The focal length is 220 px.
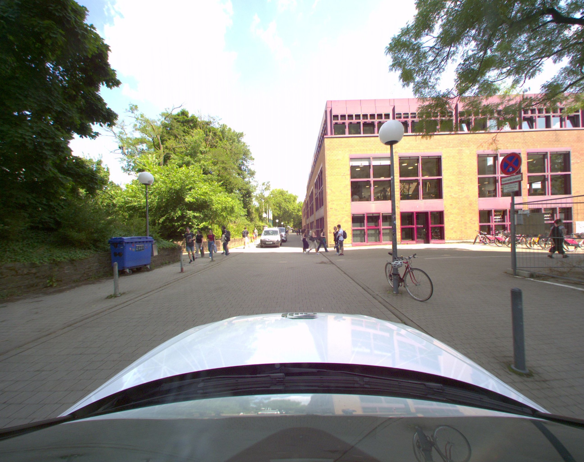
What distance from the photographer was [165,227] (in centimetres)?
1666

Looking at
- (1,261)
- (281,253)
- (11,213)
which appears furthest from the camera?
(281,253)

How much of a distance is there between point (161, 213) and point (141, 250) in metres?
8.94

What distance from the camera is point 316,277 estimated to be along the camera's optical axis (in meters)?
7.21

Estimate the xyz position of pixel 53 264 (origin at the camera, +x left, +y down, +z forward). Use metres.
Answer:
(6.90, 0.97, 6.22)

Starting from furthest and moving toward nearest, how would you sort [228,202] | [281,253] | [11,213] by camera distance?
[228,202] > [281,253] > [11,213]

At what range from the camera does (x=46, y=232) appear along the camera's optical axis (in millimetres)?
7061

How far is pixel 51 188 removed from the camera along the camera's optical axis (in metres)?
6.48

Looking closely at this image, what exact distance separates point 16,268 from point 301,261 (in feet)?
29.7

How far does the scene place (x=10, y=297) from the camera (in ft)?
16.6

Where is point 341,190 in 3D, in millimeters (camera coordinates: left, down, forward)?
(-3771, -3233, 18286)

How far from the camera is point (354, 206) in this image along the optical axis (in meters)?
18.3

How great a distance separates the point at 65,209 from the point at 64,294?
322 centimetres

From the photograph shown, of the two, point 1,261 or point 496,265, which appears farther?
point 496,265

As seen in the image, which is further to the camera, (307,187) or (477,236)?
(307,187)

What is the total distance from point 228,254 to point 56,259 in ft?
26.0

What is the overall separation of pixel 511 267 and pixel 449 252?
5695 mm

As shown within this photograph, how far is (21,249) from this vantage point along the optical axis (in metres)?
5.93

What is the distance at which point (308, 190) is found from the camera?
42.8m

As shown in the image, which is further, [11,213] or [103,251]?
[103,251]

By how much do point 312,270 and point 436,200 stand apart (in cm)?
1539

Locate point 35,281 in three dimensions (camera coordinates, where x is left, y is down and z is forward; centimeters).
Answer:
(694, 137, 583)

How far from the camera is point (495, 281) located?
5461 millimetres
